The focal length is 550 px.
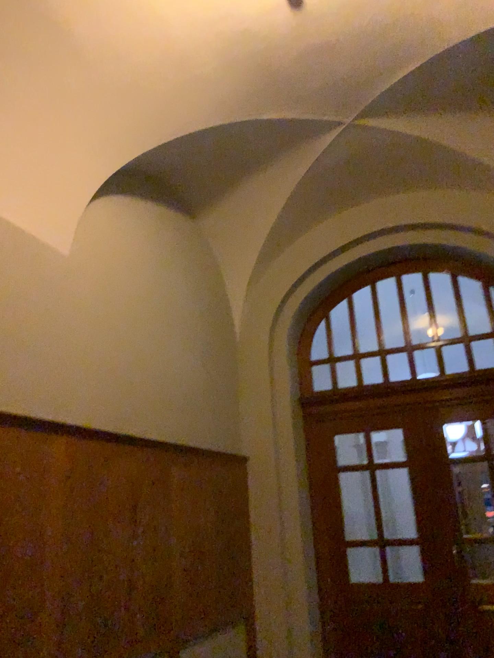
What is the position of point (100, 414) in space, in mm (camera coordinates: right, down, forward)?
(-931, 588, 3523)

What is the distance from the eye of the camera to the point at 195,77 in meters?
3.75

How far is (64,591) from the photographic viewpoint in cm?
293

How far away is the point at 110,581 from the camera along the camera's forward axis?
3271mm

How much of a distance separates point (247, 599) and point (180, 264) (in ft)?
10.1

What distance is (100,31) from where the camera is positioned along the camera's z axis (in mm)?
3211

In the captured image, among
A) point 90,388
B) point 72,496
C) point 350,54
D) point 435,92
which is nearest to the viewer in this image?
point 72,496

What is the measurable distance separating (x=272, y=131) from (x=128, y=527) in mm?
3233

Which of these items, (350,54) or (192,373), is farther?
(192,373)

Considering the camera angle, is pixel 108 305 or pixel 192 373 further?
pixel 192 373

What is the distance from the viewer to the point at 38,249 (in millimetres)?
3270

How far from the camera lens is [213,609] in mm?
4340

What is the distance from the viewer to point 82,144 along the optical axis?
3.52 meters

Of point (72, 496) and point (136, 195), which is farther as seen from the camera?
point (136, 195)

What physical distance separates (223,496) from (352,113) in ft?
11.2

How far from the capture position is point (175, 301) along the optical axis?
473 cm

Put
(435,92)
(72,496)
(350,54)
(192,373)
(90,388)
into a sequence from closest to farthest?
(72,496) < (90,388) < (350,54) < (435,92) < (192,373)

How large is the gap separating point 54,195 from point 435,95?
2931mm

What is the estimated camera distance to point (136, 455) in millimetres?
3754

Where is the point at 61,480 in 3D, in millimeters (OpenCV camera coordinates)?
(-1023, 882, 3061)

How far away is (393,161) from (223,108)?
1.76m

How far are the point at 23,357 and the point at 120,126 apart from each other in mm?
1694

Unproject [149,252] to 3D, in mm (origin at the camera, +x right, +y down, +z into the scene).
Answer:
(-786, -571, 4480)
